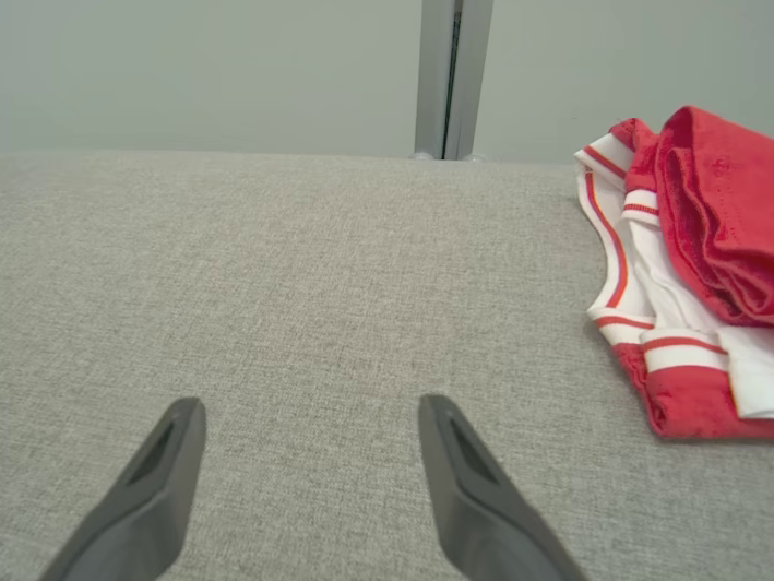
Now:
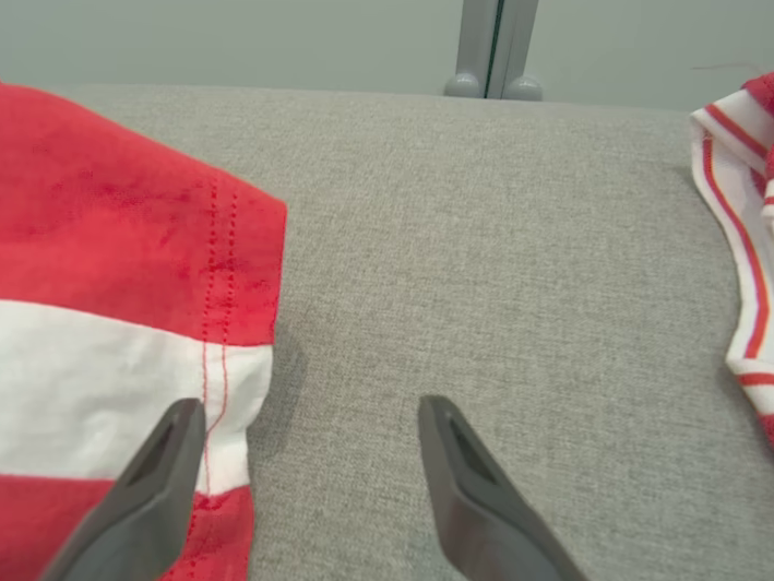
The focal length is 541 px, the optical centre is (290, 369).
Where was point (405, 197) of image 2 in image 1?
[353, 219]
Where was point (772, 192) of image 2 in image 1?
[629, 201]
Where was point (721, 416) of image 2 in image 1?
[584, 352]
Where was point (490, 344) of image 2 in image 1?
[412, 311]
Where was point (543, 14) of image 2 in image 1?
[485, 104]
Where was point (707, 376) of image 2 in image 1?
[577, 327]
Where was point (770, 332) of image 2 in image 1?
[625, 295]
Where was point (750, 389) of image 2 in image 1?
[604, 328]
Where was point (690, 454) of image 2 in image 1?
[559, 376]
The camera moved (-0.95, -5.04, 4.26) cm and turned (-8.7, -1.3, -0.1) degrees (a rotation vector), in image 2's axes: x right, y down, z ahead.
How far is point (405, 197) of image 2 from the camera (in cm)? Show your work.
In image 1: (353, 219)
Lens distortion: small
Without the rotation = (353, 219) rotated by (8.7, 1.3, 0.1) degrees = (370, 125)
Parallax in y = 125 - 197 = -72 px
Pixels from centre = 125 - 369 = -244 px
Depth = (focal length · move down - pixels from centre · move ahead) / parallax = (541 · (-5.04) - (-244) · 4.26) / (-72) = (-2726.64 - (-1039.44)) / (-72) = -1687.2 / (-72) = 23.4 cm
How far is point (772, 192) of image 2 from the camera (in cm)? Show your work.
In image 1: (629, 201)
Lens distortion: too large to triangulate
Depth by eye ≈ 18.3 cm
